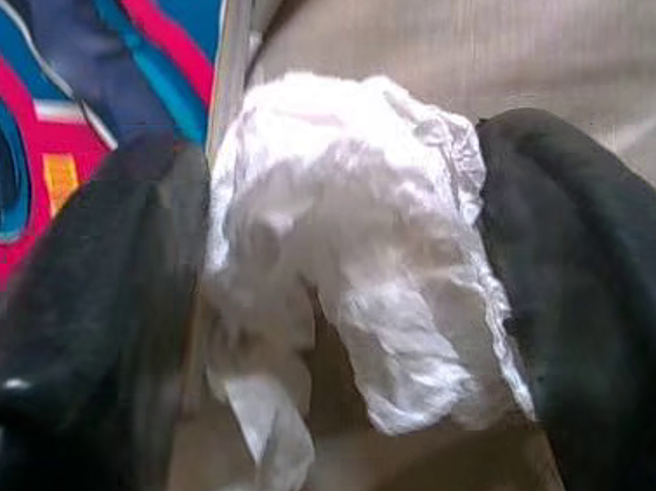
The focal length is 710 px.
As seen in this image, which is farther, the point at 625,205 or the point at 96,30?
the point at 96,30

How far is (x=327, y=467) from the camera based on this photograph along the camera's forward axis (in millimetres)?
100

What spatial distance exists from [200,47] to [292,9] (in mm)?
17

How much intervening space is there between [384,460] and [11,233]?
7.0 centimetres

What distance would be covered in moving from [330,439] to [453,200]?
0.04 meters

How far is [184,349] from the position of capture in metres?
0.08

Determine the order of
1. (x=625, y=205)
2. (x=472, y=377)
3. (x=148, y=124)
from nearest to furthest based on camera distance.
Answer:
(x=625, y=205), (x=472, y=377), (x=148, y=124)

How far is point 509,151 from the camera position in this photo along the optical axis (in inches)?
3.61

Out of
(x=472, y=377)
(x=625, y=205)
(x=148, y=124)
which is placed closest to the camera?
(x=625, y=205)

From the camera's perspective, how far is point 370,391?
0.10m

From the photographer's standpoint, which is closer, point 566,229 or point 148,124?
point 566,229

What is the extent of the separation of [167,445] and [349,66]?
0.06 m

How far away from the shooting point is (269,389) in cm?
10.1

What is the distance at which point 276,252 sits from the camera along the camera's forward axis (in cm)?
9.4

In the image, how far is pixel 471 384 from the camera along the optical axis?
0.297ft

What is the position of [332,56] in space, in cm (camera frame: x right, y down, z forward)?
(0.1, -3.0, 10.9)

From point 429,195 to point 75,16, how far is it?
0.07 m

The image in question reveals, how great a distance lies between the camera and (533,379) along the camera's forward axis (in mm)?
85

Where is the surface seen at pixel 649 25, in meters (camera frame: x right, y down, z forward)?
(0.050, -0.034, 0.105)

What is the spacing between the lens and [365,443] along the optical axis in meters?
0.10

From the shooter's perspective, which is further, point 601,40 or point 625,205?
point 601,40

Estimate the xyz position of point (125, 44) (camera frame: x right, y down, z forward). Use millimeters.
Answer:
(-34, -33, 114)

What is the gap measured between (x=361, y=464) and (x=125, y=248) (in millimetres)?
51
